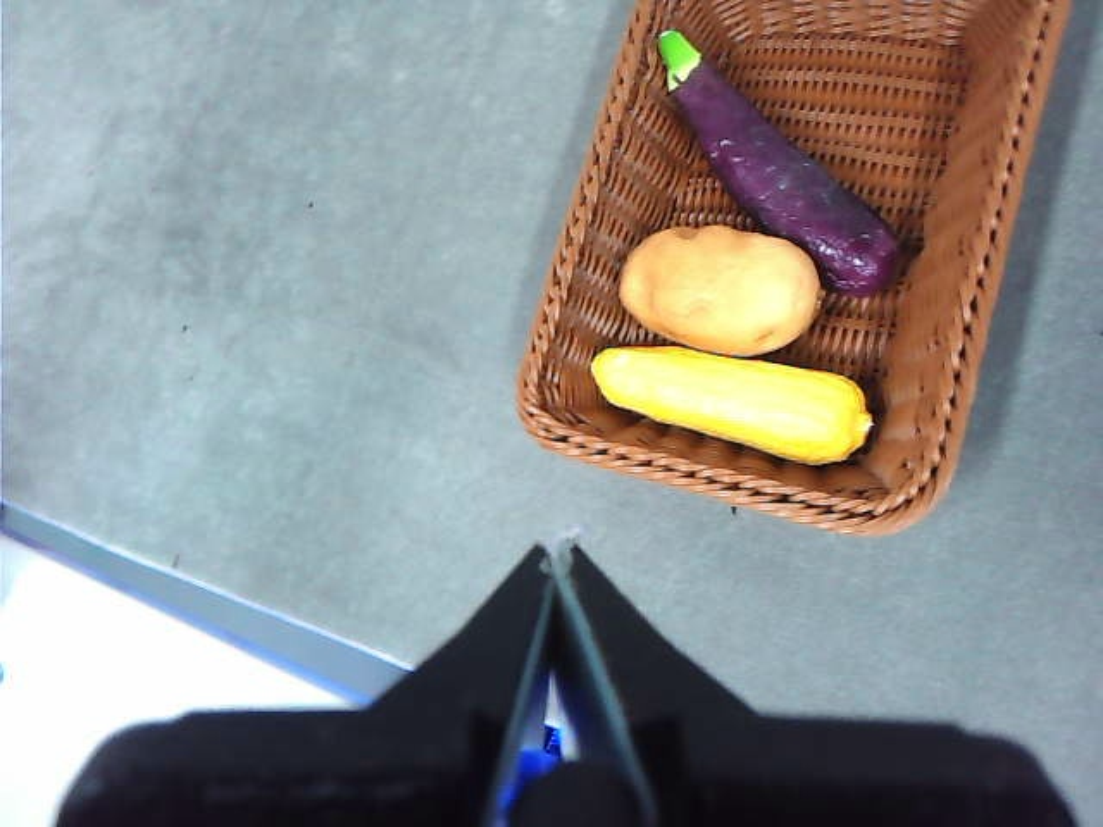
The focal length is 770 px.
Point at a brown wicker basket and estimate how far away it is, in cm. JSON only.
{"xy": [986, 224], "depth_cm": 32.3}
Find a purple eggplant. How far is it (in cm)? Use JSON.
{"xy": [776, 173], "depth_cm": 36.7}
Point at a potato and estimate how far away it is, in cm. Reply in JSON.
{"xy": [722, 290], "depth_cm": 34.4}
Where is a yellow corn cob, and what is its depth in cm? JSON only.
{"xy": [733, 400], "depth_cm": 35.2}
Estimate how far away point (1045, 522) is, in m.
0.348
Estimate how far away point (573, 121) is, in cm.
46.9
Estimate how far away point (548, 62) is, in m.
0.484
